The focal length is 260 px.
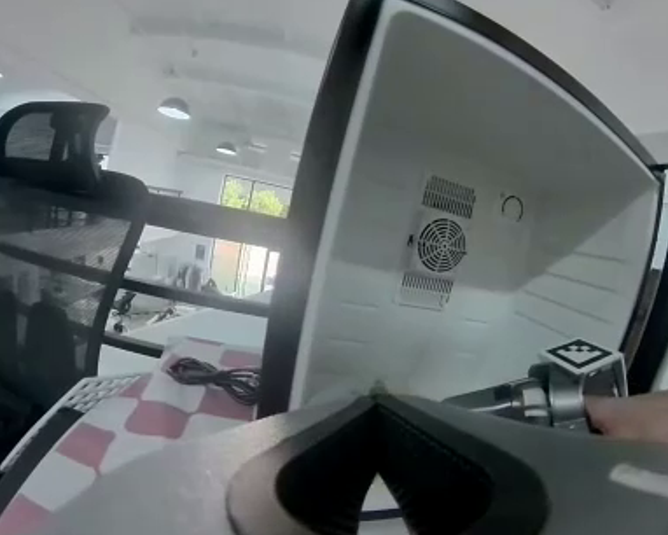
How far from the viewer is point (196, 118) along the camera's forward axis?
12.302ft

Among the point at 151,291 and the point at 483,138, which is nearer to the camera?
the point at 483,138

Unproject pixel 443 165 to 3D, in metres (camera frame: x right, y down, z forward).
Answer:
(0.158, -0.152, 0.353)

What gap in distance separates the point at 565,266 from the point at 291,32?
4.158 metres

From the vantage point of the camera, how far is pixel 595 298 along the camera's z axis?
0.260 metres

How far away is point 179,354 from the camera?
47.6cm

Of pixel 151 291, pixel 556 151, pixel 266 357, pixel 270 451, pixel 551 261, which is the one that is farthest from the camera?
pixel 151 291

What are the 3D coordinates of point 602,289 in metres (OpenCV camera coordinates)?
(0.359, 0.028, 0.251)

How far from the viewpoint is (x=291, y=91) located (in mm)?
3764

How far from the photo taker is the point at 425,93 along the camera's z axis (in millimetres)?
210

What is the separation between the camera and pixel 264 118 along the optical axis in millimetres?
3892

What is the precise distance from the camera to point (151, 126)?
3647 mm

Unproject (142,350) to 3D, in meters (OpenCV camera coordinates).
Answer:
(-0.539, 0.226, 0.649)

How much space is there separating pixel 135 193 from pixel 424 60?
1.752 ft

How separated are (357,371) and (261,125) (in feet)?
14.561

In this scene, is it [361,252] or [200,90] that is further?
[200,90]

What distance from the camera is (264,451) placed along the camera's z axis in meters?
0.067

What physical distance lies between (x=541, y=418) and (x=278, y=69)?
458.2 cm

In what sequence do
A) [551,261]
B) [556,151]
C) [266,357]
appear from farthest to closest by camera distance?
[551,261] > [556,151] > [266,357]

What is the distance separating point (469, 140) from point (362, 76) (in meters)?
0.203

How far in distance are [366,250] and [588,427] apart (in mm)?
324

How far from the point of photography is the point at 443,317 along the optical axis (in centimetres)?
40.9

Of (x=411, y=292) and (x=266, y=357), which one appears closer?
(x=266, y=357)
